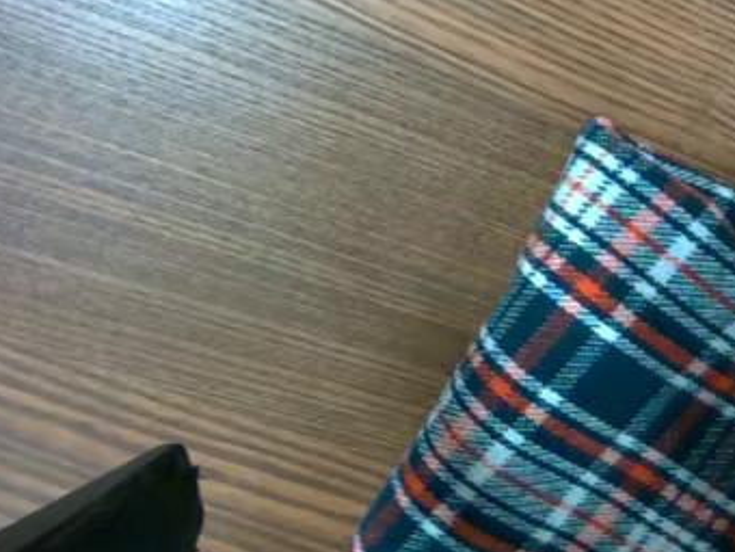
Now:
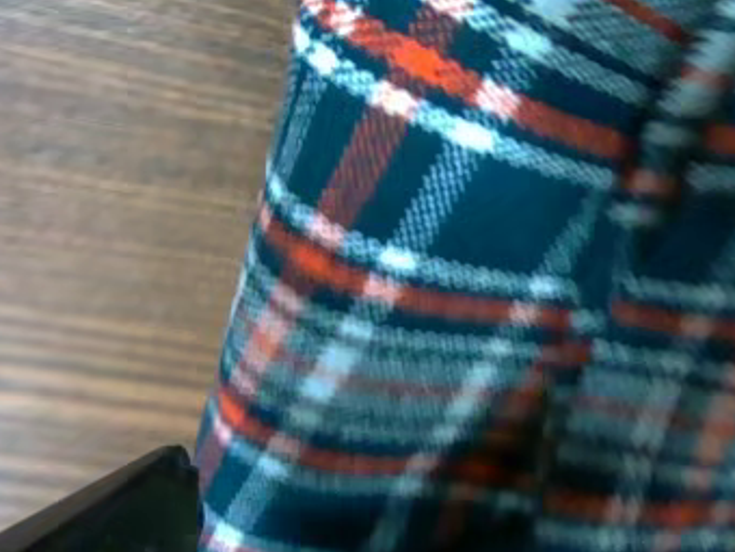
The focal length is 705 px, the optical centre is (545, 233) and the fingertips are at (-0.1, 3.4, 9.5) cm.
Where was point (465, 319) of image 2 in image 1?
[578, 447]
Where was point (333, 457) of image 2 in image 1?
[471, 532]
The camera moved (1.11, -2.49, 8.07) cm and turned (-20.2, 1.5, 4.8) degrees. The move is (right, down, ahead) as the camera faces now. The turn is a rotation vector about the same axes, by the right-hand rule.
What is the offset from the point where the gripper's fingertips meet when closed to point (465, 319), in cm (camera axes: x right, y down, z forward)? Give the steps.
Match in image 1: (578, 447)
Lens distortion: small
Corrected for the turn = (578, 447) rotated by (20.2, -1.5, -4.8) degrees = (565, 190)
Parallax in y = 190 - 319 = -129 px
Pixels from centre = 190 - 233 = -43 px
Depth = (focal length · move down - pixels from centre · move ahead) / parallax = (705 · (-2.49) - (-43) · 8.07) / (-129) = (-1755.45 - (-347.01)) / (-129) = -1408.44 / (-129) = 10.9 cm
Right of the camera = (x - centre x) · depth / focal length = (465 - 545) · 10.9 / 705 = -1.2 cm
Down from the camera = (y - centre y) · depth / focal length = (319 - 233) · 10.9 / 705 = 1.3 cm
From the fingertips = (right, down, depth) - fingertips = (-1.2, 1.3, 10.9) - (-0.1, 3.4, 9.5) = (-1.1, -2.1, 1.4) cm
Between the fingers? no
